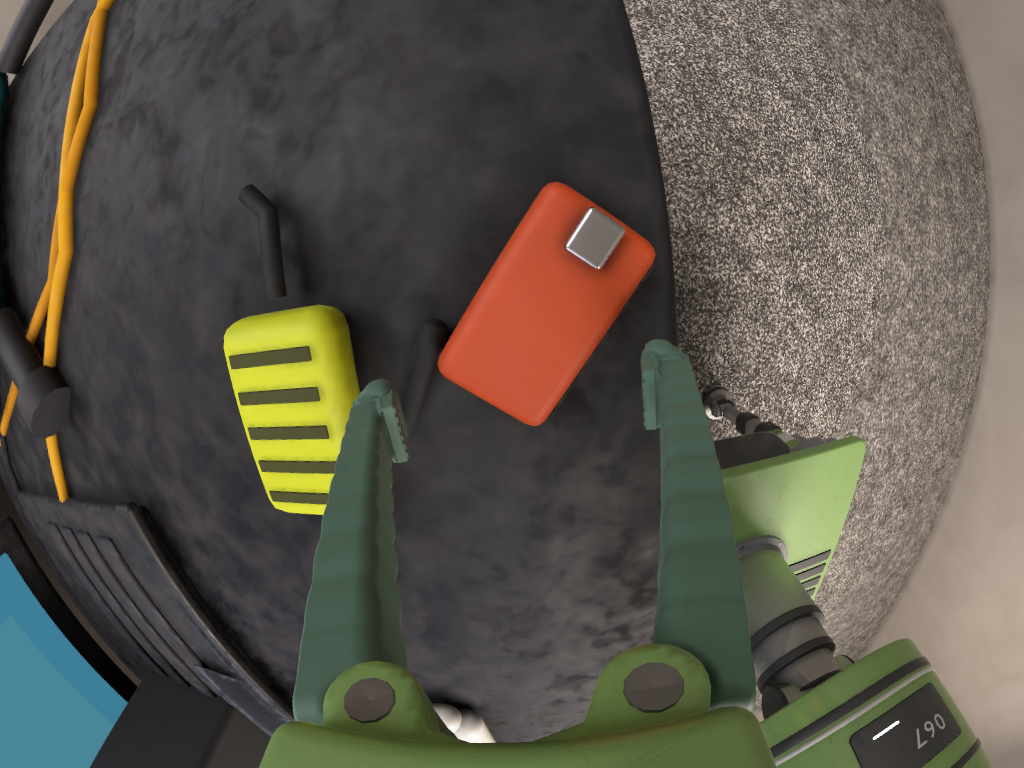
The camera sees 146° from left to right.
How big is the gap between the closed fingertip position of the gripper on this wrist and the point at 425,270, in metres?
0.10

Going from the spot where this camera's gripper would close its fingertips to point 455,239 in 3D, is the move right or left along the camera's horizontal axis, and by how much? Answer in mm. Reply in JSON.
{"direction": "left", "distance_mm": 42}

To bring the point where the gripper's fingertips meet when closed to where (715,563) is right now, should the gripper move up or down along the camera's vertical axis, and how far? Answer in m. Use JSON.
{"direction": "down", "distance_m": 0.033}

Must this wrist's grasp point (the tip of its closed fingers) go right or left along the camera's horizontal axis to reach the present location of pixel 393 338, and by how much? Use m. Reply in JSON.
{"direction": "left", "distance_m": 0.088}

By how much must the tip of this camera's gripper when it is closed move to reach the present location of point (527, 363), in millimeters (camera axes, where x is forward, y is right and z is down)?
(6, 4, -17)

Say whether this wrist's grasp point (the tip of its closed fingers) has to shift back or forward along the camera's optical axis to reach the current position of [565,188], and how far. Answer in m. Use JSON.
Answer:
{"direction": "back", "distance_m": 0.025}

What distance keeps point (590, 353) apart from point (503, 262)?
2.98 inches

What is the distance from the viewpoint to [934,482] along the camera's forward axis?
3.944 ft

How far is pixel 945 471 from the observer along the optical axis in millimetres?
1184

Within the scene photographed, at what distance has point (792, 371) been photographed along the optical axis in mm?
1036

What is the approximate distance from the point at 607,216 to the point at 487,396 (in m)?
0.13

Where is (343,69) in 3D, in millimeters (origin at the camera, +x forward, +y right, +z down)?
(206, -120, -224)

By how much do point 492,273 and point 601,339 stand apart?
7.7cm

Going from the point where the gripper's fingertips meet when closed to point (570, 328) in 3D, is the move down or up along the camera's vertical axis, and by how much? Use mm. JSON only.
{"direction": "up", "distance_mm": 37}

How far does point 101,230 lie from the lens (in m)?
0.23

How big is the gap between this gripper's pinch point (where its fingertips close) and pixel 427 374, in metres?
0.07

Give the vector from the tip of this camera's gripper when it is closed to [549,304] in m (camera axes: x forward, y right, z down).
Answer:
(-0.005, 0.017, -0.050)

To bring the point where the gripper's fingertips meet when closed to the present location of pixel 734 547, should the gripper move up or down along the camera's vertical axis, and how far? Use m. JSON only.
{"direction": "down", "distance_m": 0.032}

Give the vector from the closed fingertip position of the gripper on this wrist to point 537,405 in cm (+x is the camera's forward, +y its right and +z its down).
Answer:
(1.5, 1.1, 0.9)

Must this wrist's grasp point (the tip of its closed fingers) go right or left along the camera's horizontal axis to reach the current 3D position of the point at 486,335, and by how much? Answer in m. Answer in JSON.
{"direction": "left", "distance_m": 0.020}
